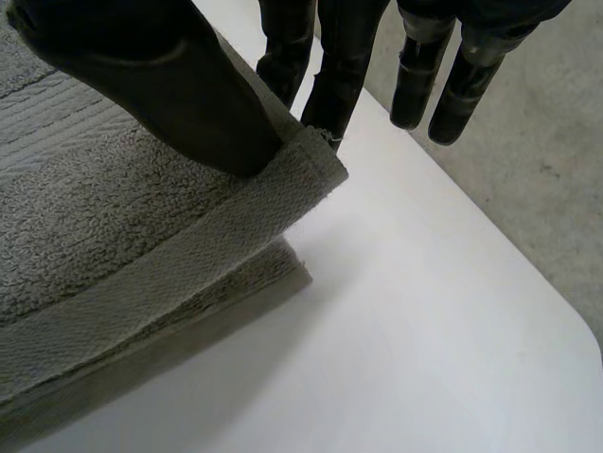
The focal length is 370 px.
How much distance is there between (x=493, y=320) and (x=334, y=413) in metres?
0.249

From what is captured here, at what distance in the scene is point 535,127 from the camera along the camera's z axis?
0.521 meters

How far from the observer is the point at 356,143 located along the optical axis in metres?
0.482

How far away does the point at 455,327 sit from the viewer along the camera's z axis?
0.374m

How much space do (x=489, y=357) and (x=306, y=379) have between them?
22.1 centimetres

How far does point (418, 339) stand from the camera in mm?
336

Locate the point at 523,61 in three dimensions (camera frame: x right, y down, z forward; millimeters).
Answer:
(303, -226, 504)

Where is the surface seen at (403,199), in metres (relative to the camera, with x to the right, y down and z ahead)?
(0.126, -0.033, 0.462)

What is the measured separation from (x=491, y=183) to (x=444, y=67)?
0.625 ft

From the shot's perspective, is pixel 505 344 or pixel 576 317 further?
pixel 576 317

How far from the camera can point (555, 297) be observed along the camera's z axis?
54.8cm

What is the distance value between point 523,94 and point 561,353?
13.58 inches

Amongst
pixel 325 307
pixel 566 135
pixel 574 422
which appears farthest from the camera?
pixel 566 135

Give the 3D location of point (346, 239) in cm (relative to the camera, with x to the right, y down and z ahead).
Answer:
(4.3, 1.2, 35.5)

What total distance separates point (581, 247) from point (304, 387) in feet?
1.625

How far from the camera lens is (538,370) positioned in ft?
1.340

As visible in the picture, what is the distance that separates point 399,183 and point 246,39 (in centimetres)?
27.5

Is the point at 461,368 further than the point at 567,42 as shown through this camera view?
No

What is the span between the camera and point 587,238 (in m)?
0.528

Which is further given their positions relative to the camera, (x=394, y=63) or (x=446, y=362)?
(x=394, y=63)

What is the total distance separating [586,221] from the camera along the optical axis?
0.523 m

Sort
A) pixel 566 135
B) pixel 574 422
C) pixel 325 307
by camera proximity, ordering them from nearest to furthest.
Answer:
pixel 325 307, pixel 574 422, pixel 566 135

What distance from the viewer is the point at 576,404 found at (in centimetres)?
41.1
